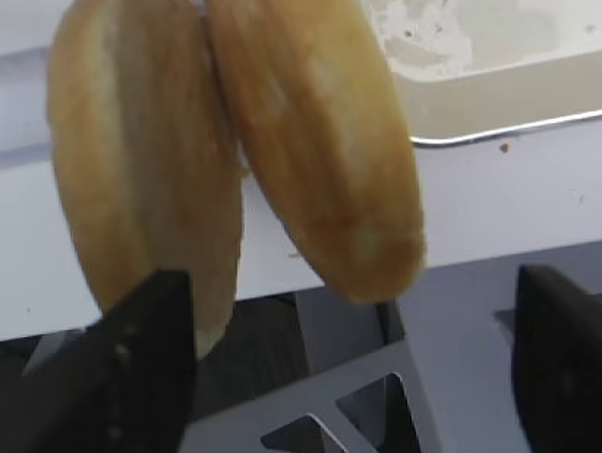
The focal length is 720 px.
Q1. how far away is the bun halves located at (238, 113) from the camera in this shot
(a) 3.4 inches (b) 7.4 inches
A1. b

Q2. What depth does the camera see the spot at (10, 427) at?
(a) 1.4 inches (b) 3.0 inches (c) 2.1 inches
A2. b

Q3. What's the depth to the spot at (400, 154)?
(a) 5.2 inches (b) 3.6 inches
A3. a

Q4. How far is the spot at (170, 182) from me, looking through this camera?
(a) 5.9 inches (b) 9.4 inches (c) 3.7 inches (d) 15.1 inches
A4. a

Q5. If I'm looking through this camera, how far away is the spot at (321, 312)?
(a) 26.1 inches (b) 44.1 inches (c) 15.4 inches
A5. a

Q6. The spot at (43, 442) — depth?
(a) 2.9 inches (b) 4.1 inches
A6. a

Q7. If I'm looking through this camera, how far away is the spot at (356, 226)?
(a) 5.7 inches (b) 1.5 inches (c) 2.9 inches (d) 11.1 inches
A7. a

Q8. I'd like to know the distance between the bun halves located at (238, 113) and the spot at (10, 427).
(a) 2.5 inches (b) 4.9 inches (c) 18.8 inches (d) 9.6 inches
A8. b

